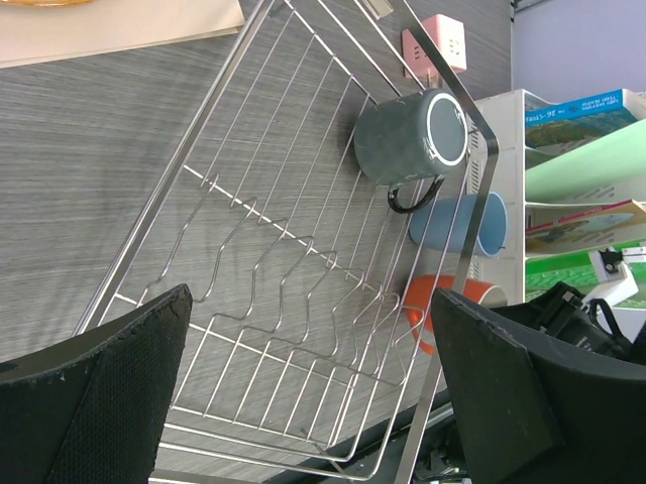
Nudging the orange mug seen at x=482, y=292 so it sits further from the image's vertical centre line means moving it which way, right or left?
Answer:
right
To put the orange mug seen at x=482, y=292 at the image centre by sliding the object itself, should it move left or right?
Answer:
left
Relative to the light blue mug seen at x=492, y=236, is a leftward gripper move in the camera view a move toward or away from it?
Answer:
away from
